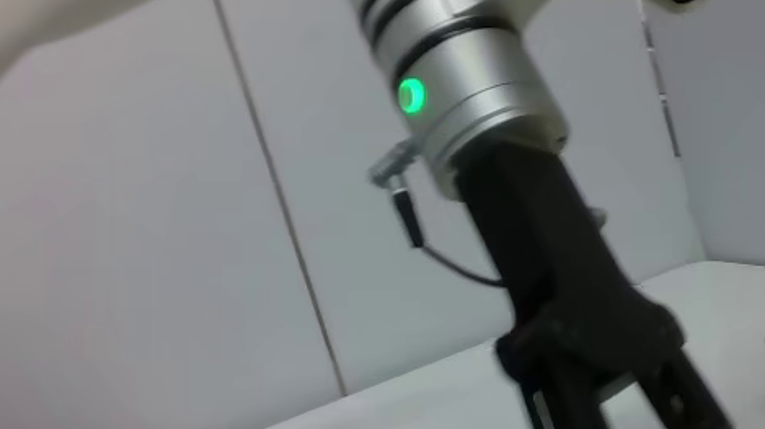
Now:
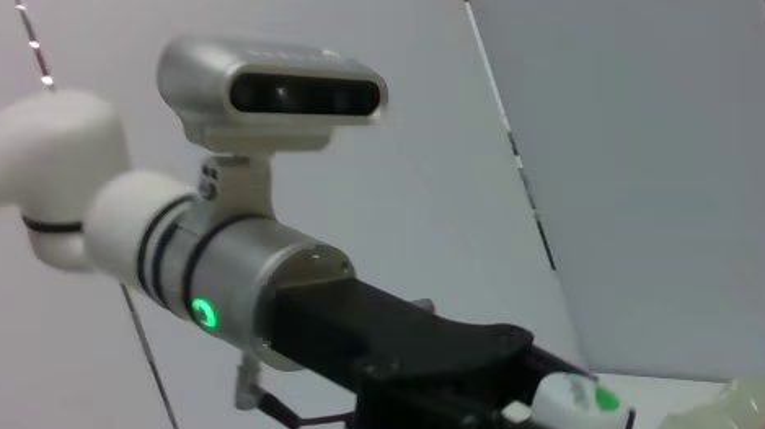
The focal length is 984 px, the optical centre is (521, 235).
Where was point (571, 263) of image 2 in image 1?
[696, 149]
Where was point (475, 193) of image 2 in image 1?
[603, 73]
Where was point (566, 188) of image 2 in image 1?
[697, 71]
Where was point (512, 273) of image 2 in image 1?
[636, 156]
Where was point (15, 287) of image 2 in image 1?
[168, 144]
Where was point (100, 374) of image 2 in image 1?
[244, 230]
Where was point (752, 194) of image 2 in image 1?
out of view
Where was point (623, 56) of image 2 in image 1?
out of view
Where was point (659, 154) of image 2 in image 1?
out of view
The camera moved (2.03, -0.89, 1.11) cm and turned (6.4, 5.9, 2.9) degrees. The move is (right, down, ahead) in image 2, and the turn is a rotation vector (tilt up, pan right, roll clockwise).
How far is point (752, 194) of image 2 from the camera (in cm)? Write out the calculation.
Same point in image 1: out of view, so can't triangulate
Depth by eye ≈ 75.1 cm
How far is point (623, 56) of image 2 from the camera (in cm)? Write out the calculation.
Same point in image 1: out of view, so can't triangulate
Depth by eye ≈ 82.7 cm
